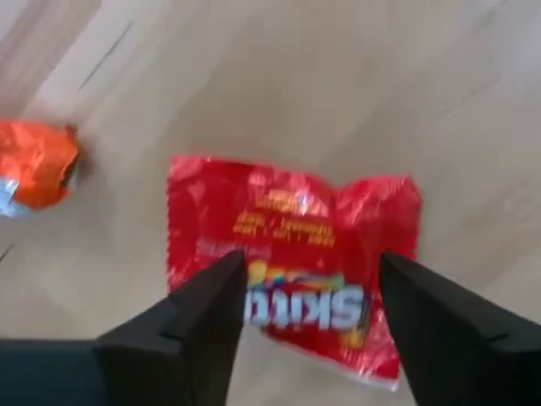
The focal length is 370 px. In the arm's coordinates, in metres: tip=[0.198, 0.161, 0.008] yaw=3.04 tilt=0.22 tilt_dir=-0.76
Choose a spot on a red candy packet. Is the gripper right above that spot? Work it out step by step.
Red candy packet: at (293, 220)
Spot straight below the gripper: (319, 263)
Offset right in the picture: about -0.007 m
Offset up in the picture: about 0.014 m
Picture right, in the arm's axes = (cos(yaw), sin(yaw)) = (cos(3.04), sin(3.04)) = (-0.995, 0.101)
Picture up, in the arm's axes = (-sin(yaw), cos(yaw)) = (-0.101, -0.995)
Move = offset right * picture right + offset up * picture up = -0.007 * (-0.995, 0.101) + 0.014 * (-0.101, -0.995) = (0.006, -0.015) m
New position = tip + move = (0.198, 0.161) + (0.006, -0.015) = (0.204, 0.146) m
Length of the move = sqrt(0.006^2 + (-0.015)^2) = 0.016 m
Lined up (within 0.02 m)? 0.016 < 0.02, so yes
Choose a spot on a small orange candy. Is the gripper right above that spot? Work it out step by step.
Small orange candy: at (6, 169)
Spot straight below the gripper: (319, 263)
Offset right in the picture: about -0.106 m
Offset up in the picture: about 0.029 m
Picture right, in the arm's axes = (cos(yaw), sin(yaw)) = (cos(3.04), sin(3.04)) = (-0.995, 0.101)
Picture up, in the arm's axes = (-sin(yaw), cos(yaw)) = (-0.101, -0.995)
Move = offset right * picture right + offset up * picture up = -0.106 * (-0.995, 0.101) + 0.029 * (-0.101, -0.995) = (0.103, -0.040) m
New position = tip + move = (0.198, 0.161) + (0.103, -0.040) = (0.301, 0.121) m
Length of the move = sqrt(0.103^2 + (-0.040)^2) = 0.110 m
Lined up (within 0.02 m)? 0.110 >= 0.02, so no
